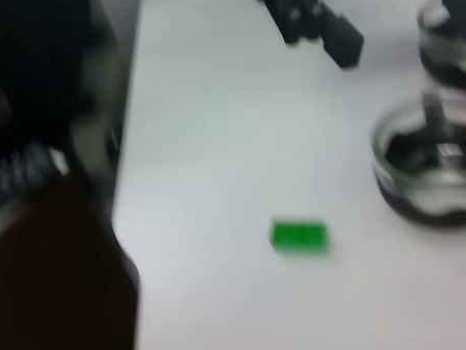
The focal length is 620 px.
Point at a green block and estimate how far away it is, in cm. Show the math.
Position in the image: (300, 236)
Opposite edges: (269, 236), (328, 238)
Apparent span = sqrt((328 - 269)**2 + (238 - 236)**2) = 59 px
True span ~ 3.4 cm
Depth = focal length * true span / apparent span = 620 * 3.4 / 59 = 35.7 cm
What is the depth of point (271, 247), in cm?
37.8
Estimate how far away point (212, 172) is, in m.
0.45
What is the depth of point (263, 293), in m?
0.35
